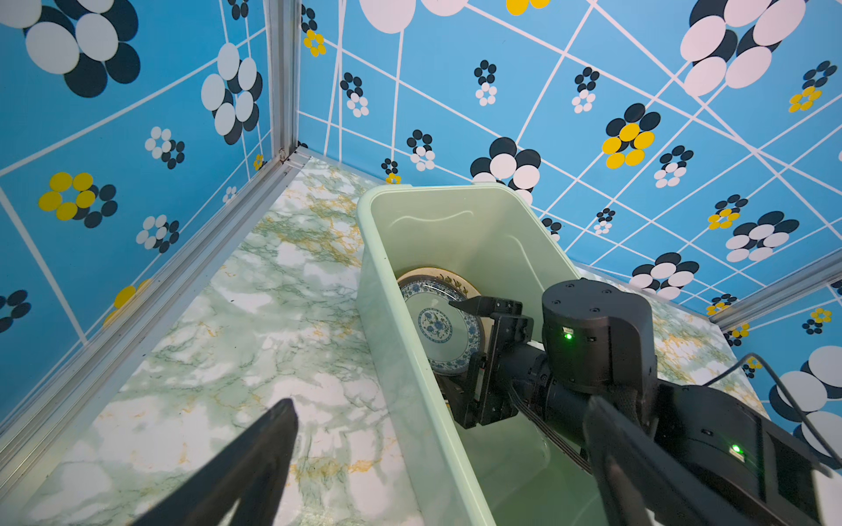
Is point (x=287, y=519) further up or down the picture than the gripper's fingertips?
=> down
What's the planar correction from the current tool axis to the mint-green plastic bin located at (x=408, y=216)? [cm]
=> 3.6 cm left; 5.5 cm down
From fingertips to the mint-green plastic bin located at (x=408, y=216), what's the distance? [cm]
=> 31.5 cm
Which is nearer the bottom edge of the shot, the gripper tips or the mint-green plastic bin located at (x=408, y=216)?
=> the gripper tips
